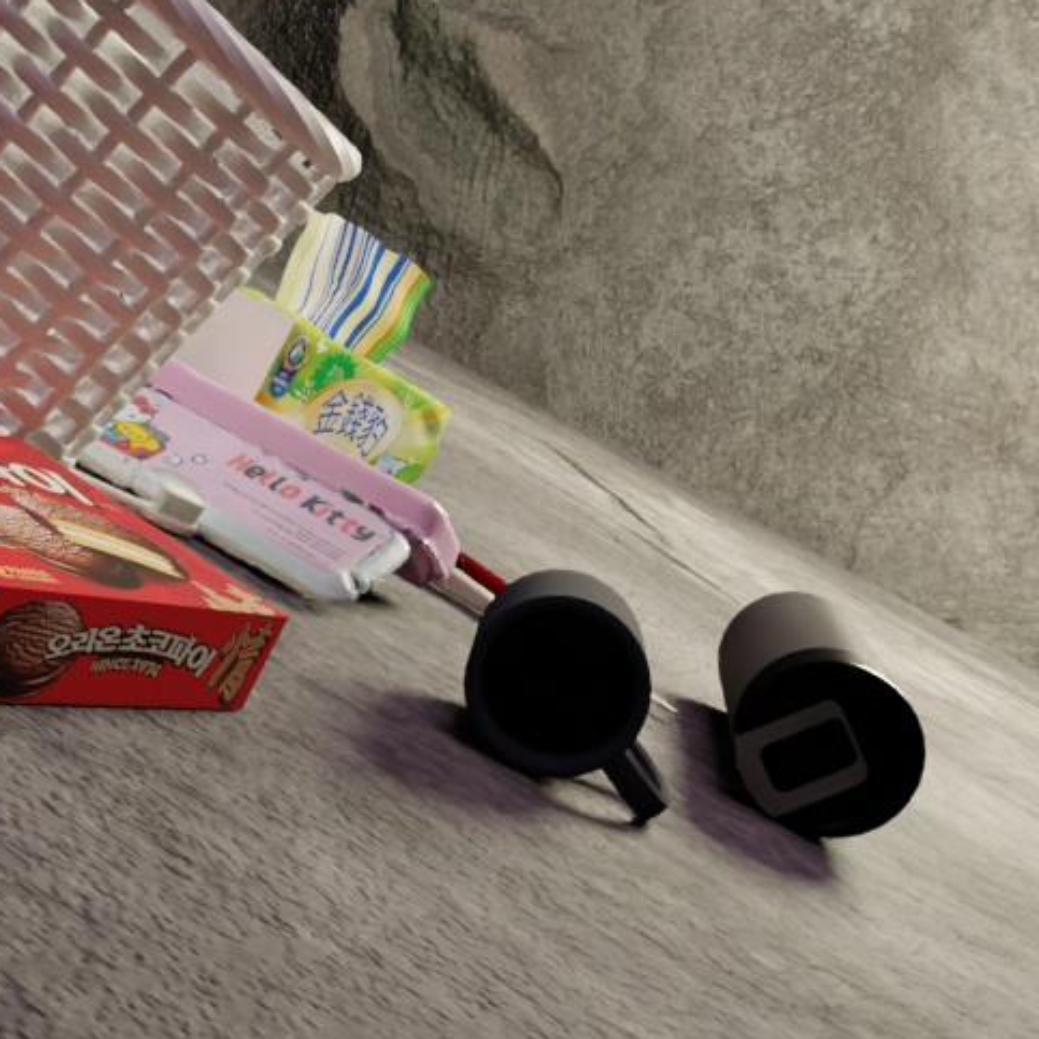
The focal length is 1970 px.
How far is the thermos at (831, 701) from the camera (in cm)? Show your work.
Edges: (811, 593), (811, 839)
Physical span parallel to the image plane ≈ 12.5 cm
Apparent span = 839 - 593 = 246 px
Distance from the camera = focal length * physical span / apparent span = 1970 * 12.5 / 246 = 100.1 cm
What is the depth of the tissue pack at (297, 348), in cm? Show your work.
Edges: (209, 319), (439, 445)
Physical span parallel to the image plane ≈ 15.5 cm
Apparent span = sqrt((439 - 209)^2 + (445 - 319)^2) = 262 px
Distance from the camera = focal length * physical span / apparent span = 1970 * 15.5 / 262 = 116.5 cm
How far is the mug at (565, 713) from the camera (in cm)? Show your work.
Edges: (507, 584), (658, 815)
Physical span parallel to the image plane ≈ 11.1 cm
Apparent span = sqrt((658 - 507)^2 + (815 - 584)^2) = 276 px
Distance from the camera = focal length * physical span / apparent span = 1970 * 11.1 / 276 = 79.2 cm
